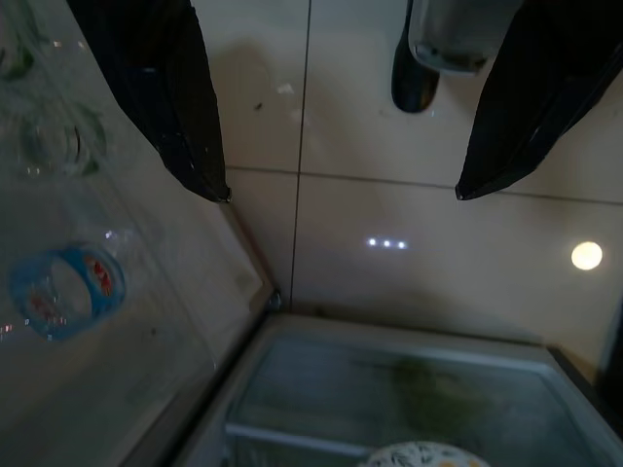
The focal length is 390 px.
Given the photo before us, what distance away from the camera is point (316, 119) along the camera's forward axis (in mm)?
608

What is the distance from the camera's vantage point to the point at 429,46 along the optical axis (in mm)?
312

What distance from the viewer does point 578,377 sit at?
514mm

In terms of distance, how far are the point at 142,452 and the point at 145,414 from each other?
2.3cm

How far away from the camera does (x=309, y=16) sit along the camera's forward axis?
568 millimetres

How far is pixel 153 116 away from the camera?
0.075m

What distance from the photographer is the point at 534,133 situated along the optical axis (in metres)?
0.077

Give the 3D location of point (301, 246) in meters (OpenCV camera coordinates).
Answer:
(-0.019, 0.010, 0.642)

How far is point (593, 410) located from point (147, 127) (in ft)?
1.731

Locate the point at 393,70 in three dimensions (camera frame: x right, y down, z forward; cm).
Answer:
(11.9, -24.9, 56.3)

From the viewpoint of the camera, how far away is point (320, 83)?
592 mm

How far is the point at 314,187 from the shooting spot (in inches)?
24.99

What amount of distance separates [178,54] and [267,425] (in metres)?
0.363

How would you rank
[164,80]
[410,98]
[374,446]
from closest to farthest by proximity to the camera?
[164,80] → [374,446] → [410,98]

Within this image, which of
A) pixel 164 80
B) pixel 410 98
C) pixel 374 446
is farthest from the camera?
pixel 410 98

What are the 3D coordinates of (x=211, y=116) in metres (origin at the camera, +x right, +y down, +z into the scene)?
(-0.025, -0.031, 0.095)

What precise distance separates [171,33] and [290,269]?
579 millimetres

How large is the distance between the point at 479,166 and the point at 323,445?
0.325 metres

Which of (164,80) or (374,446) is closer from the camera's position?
(164,80)

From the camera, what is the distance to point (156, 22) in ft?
0.222

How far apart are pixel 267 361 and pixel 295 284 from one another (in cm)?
16.8

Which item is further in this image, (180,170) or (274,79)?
(274,79)
